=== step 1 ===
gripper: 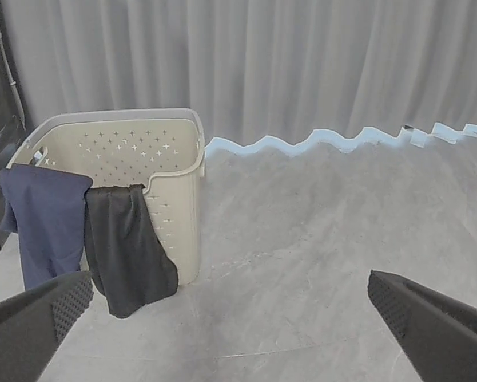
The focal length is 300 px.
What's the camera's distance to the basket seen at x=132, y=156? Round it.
28 inches
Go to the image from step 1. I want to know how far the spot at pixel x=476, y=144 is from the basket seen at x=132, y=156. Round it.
60 inches
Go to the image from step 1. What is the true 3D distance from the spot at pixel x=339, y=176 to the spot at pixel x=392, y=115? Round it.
16 inches
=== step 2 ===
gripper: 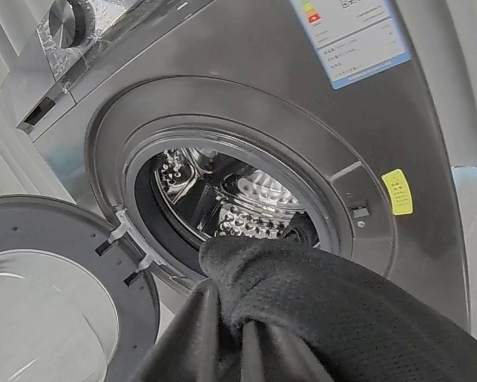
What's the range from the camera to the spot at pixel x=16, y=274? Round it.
16 inches
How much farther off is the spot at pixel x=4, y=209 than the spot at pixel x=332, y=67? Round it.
7 inches
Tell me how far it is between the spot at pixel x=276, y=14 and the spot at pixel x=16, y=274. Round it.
20 inches
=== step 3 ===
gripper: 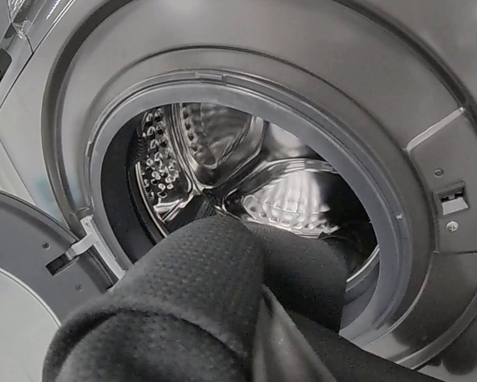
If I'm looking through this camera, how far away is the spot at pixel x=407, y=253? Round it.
8 inches
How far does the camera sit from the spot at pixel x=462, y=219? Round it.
7 inches
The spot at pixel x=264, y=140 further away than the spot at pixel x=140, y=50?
Yes
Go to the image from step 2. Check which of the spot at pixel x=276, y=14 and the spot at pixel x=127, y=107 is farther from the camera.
The spot at pixel x=127, y=107
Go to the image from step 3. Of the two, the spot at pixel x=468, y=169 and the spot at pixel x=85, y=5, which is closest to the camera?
The spot at pixel x=468, y=169
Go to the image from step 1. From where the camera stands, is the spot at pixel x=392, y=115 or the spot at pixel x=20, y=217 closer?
The spot at pixel x=20, y=217
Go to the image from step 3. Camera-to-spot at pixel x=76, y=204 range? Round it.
14 inches
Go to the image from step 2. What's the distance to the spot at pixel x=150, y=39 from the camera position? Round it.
10 inches
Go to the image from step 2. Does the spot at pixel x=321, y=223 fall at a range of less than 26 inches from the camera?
Yes
